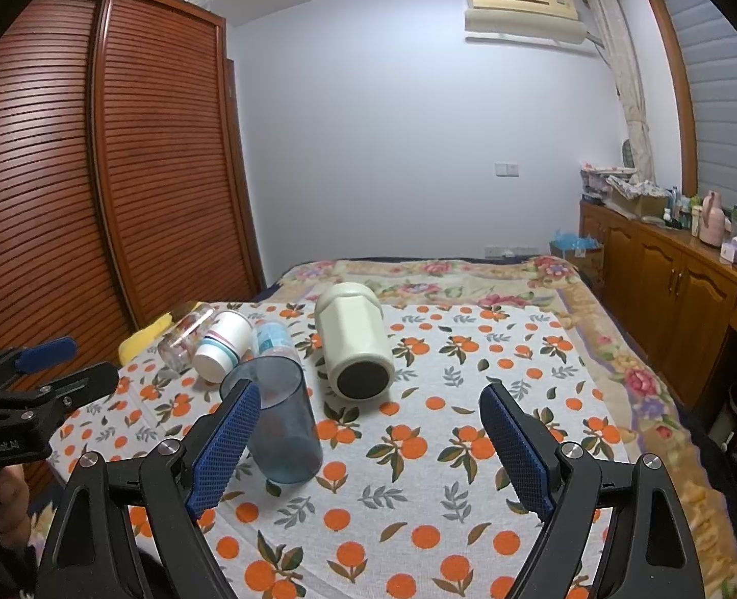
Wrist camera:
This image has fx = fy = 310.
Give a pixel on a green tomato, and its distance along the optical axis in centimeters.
I don't see any green tomato in this image.
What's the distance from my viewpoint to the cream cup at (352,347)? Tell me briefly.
From the viewpoint of this photo, the cream cup at (352,347) is 30.1 centimetres away.
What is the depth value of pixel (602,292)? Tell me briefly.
From the lens, pixel (602,292) is about 157.8 centimetres away.
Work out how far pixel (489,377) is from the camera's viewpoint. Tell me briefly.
Pixel (489,377) has a depth from the camera of 33.7 centimetres.
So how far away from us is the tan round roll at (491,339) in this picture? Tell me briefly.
I can't see the tan round roll here.
